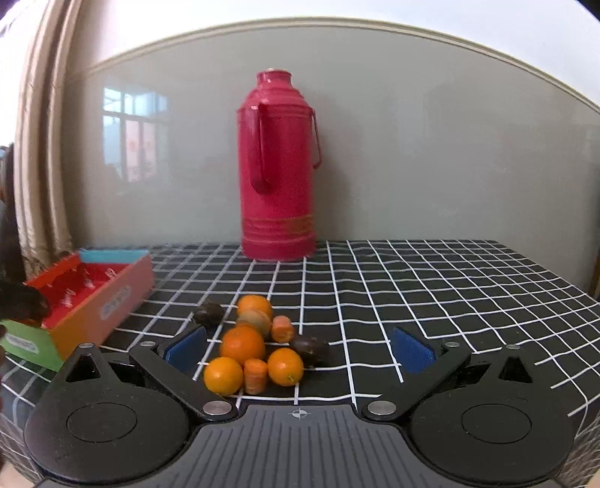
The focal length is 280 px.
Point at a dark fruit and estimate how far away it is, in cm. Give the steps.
Location: (313, 350)
Opposite edges: (292, 349), (328, 354)
Size in the image = √((328 − 292)² + (354 − 349)²) = 36 px
Physical size ≈ 3.2 cm
Depth = focal length × physical size / size in the image = 280 × 3.2 / 36 = 24.9 cm
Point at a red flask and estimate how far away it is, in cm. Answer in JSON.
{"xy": [276, 119], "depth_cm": 42.3}
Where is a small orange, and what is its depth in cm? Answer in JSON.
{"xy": [242, 343], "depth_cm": 22.8}
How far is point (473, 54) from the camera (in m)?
0.477
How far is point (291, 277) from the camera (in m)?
0.436
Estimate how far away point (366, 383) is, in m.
0.217
